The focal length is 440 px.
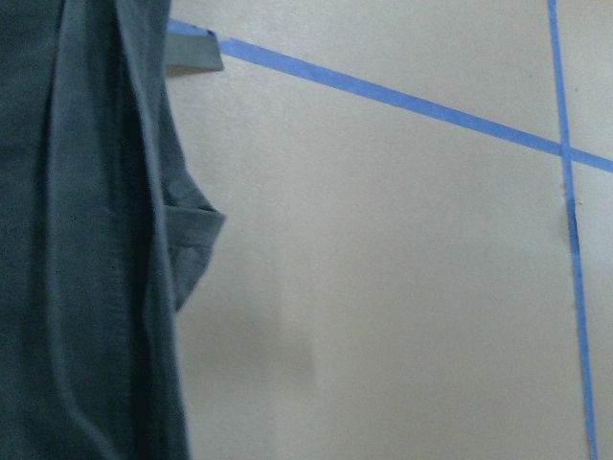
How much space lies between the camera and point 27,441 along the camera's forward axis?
0.15 metres

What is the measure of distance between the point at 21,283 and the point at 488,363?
9.25 inches

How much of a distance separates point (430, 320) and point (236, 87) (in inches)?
6.23

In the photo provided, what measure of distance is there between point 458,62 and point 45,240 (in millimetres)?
259

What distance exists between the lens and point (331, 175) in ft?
0.75

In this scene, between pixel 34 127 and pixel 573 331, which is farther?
pixel 573 331

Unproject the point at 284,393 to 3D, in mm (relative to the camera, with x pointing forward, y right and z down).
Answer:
(197, -10, 73)

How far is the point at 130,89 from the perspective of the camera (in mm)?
180

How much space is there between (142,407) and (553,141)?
0.32 meters

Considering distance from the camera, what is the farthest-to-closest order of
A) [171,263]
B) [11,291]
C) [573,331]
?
[573,331]
[171,263]
[11,291]

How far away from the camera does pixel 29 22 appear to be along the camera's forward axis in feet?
0.55

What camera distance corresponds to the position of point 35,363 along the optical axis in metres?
0.15

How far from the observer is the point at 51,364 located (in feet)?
0.50

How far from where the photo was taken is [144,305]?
0.17 meters

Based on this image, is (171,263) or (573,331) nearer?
(171,263)

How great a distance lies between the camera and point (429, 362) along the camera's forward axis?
23.7 cm

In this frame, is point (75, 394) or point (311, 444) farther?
point (311, 444)

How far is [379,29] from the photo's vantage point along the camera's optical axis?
0.26 m

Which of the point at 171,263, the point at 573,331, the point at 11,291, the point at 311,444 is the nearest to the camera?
the point at 11,291

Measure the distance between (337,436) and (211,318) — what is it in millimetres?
82

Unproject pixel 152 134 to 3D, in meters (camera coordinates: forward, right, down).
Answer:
(0.182, -0.064, -0.039)

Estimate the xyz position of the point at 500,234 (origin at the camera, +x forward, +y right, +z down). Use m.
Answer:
(0.279, 0.122, 0.004)

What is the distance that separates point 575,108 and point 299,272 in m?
0.28
